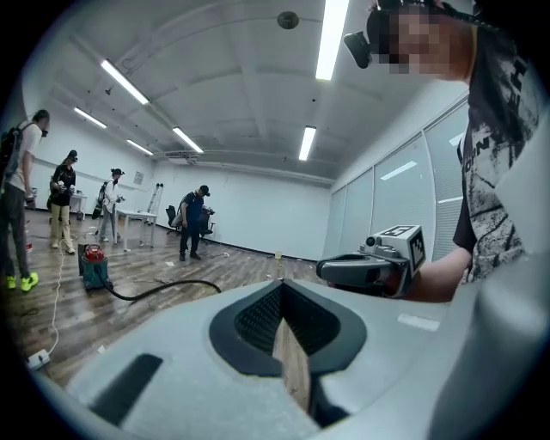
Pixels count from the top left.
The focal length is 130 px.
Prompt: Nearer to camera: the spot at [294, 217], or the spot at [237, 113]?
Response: The spot at [237, 113]

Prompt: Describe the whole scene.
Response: Several people, most wearing caps, stand in a bright white room with a wood-look floor scattered with small bits of litter. A person close by on the right has a handheld device with a black-and-white marker on it. A machine with a black hose sits on the floor to the left, and long ceiling lights shine overhead.

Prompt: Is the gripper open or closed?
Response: Slightly open

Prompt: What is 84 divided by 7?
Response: 12

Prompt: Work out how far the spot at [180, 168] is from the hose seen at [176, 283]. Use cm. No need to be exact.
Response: 505 cm

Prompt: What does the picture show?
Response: A fisheye view from a gripper shows people standing around a white room with a littered wood-look floor.

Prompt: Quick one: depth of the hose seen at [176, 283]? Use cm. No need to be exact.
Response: 144 cm

